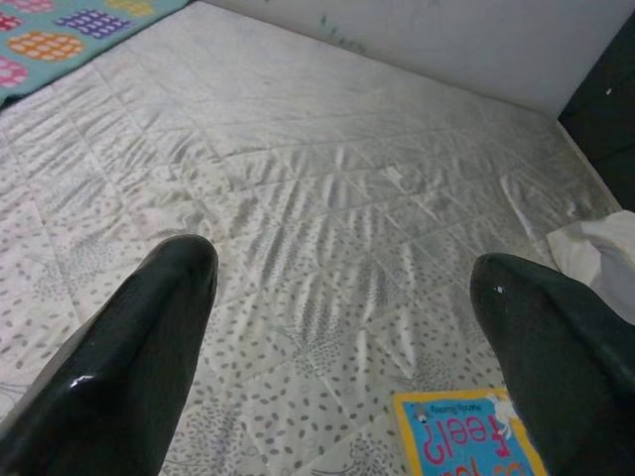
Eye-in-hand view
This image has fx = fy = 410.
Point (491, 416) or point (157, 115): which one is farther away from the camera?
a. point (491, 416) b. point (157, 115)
b
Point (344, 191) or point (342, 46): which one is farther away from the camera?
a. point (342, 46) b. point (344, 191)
a
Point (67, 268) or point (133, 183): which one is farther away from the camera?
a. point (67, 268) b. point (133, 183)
b
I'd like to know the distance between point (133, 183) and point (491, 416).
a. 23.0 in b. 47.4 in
a
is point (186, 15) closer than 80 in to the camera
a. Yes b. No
a
